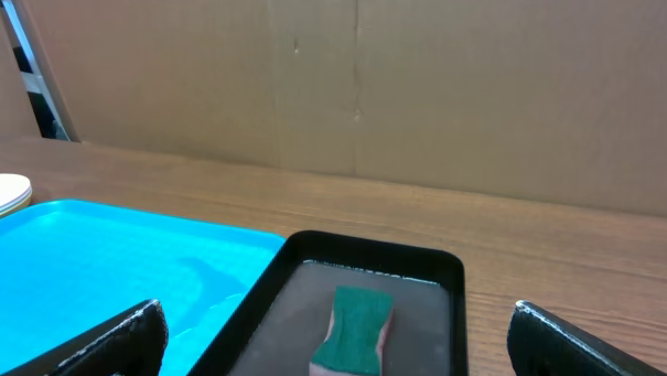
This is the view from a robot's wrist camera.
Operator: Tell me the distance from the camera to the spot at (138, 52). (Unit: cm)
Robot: 71.3
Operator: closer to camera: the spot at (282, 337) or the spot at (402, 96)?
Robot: spot at (282, 337)
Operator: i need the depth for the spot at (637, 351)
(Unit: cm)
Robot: 30.5
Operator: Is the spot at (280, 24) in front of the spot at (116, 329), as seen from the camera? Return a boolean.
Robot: False
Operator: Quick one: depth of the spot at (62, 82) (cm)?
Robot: 85.5
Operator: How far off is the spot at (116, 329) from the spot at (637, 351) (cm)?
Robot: 40.1
